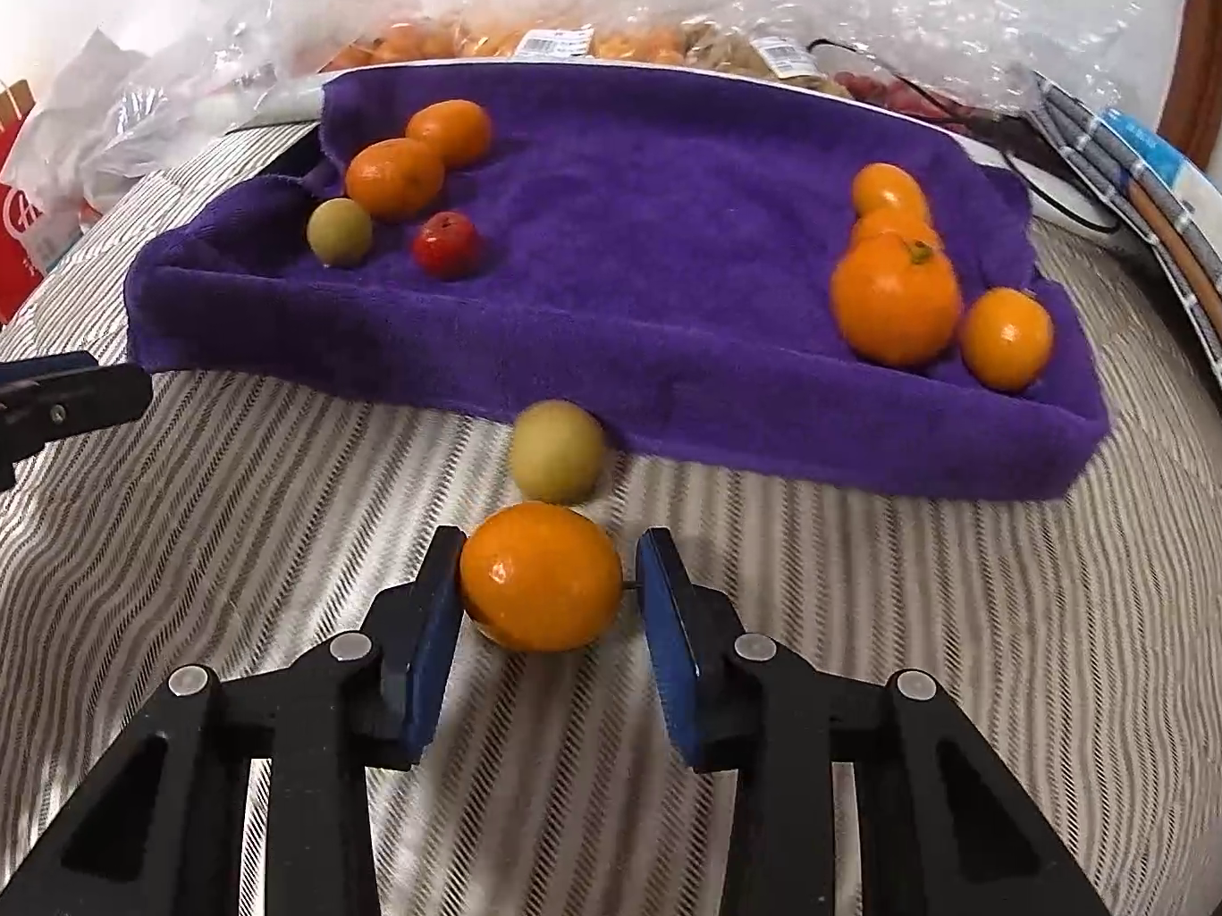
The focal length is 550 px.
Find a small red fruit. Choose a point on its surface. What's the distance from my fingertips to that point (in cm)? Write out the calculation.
Where the fingertips would meet: at (556, 553), depth: about 12.9 cm
Small red fruit: at (446, 244), depth: about 18.3 cm
Ahead = object depth - fingertip depth = 18.3 - 12.9 = 5.4 cm
Right of the fingertips: about -3.8 cm
Down from the fingertips: about -9.1 cm
Straight-line distance = sqrt(ahead^2 + right^2 + down^2) = sqrt(5.4^2 + (-3.8)^2 + (-9.1)^2) = 11.2 cm
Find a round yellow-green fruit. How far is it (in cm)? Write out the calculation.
Pixel: (558, 452)
Edges: (509, 446), (611, 459)
Apparent span = sqrt((611 - 509)^2 + (459 - 446)^2) = 103 px
True span: about 2.5 cm
Depth = focal length * true span / apparent span = 550 * 2.5 / 103 = 13.3 cm
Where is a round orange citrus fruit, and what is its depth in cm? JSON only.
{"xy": [543, 577], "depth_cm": 9.8}
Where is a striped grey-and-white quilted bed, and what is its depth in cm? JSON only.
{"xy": [203, 564], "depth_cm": 13.2}
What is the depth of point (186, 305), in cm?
16.3
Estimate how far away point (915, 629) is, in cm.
10.9
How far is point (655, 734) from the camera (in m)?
0.102
